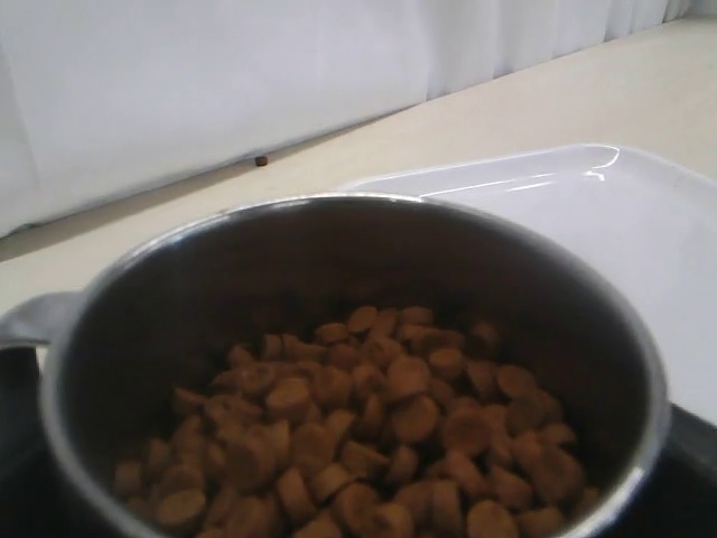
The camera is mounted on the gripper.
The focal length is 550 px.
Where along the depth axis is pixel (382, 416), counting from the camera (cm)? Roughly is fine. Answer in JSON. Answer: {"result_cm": 8}
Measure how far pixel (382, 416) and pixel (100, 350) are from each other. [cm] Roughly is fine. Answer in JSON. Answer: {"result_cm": 5}
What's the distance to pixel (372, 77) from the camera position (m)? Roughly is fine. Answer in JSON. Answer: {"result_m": 0.40}
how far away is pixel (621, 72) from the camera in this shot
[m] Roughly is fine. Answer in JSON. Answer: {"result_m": 0.53}
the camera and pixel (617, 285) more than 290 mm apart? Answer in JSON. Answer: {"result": false}
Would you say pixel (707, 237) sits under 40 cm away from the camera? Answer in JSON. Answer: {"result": true}
